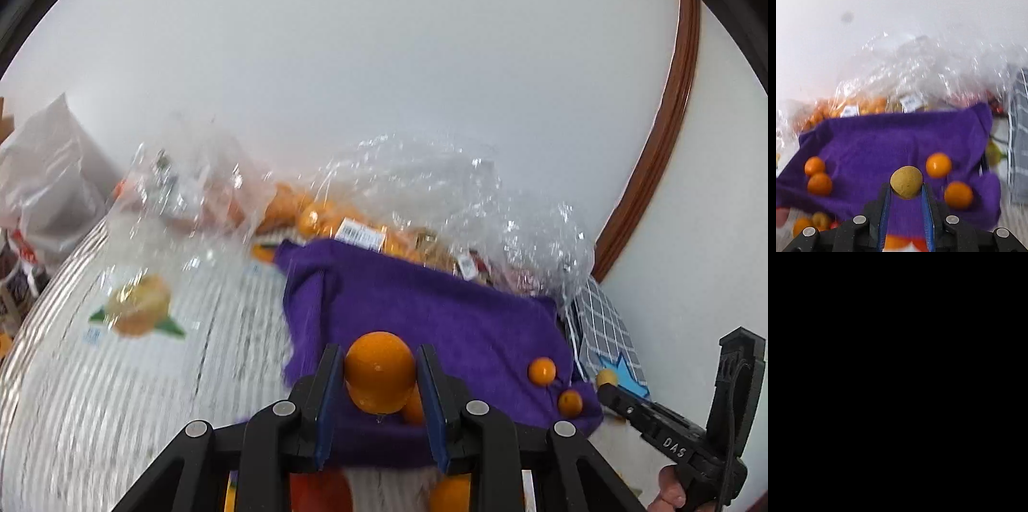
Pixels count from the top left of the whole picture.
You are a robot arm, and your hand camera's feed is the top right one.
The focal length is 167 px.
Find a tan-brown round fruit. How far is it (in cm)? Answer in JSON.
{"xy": [906, 182], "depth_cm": 11.7}
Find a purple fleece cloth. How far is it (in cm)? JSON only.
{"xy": [875, 145], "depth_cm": 30.5}
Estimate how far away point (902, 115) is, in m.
0.32
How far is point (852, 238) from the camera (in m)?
0.06
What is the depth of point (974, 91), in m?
0.30
